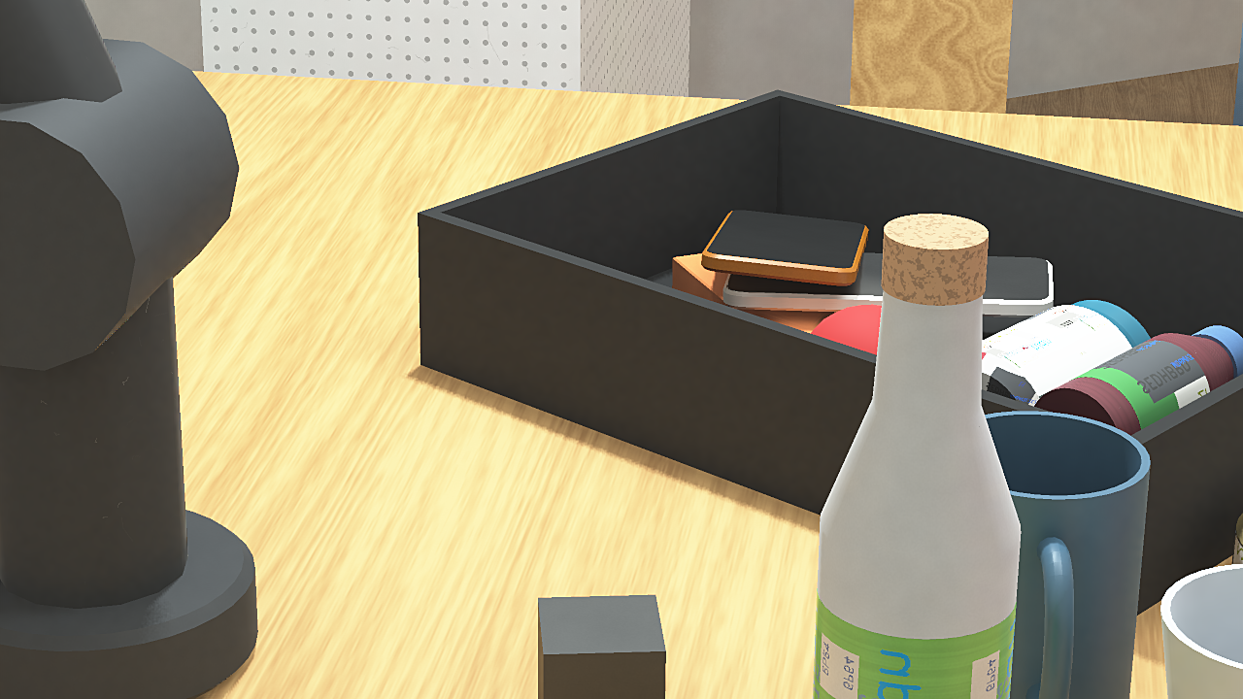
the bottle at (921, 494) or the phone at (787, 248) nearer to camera The bottle is in front.
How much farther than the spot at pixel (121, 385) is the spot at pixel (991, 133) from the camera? The spot at pixel (991, 133) sits 657 mm further back.
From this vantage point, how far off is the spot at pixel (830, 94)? 4500 mm or so.
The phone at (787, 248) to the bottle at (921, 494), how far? About 503 mm.
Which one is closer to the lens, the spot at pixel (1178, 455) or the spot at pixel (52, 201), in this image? That would be the spot at pixel (52, 201).
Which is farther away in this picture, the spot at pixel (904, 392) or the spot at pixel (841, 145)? Looks like the spot at pixel (841, 145).
